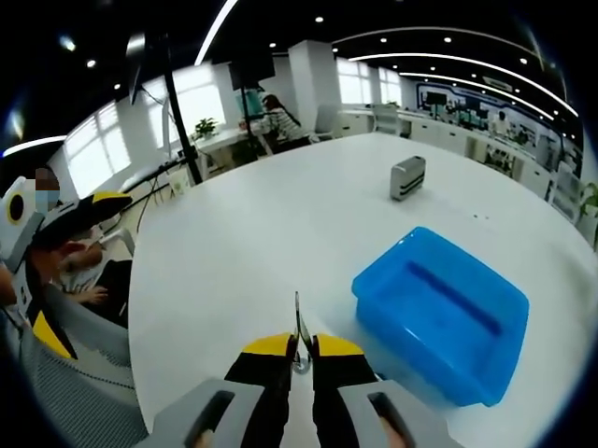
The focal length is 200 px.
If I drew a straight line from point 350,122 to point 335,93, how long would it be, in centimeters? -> 171.3 centimeters
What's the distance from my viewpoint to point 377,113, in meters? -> 2.231 meters
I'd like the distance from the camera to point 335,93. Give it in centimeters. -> 363.8 centimeters
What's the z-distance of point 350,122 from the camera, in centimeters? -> 276.3 centimeters
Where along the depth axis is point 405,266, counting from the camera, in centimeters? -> 20.7 centimeters
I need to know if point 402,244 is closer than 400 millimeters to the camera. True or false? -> true
